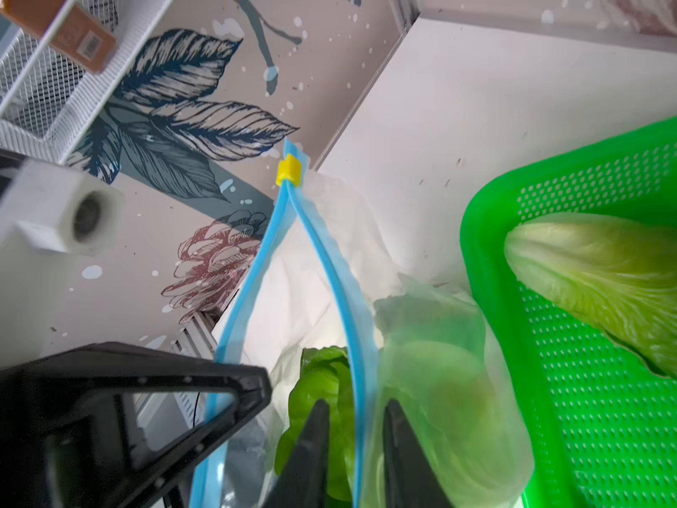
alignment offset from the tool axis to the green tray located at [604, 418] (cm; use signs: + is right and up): [25.0, -17.9]
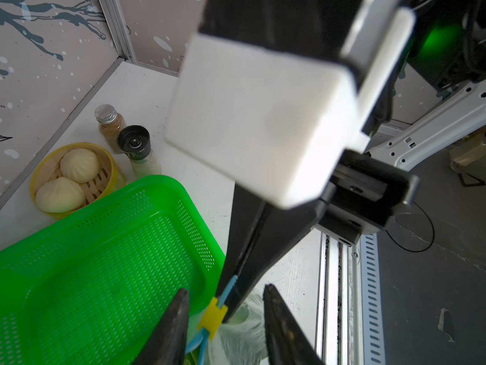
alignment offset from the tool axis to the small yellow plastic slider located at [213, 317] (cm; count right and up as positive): [-0.5, -2.1]
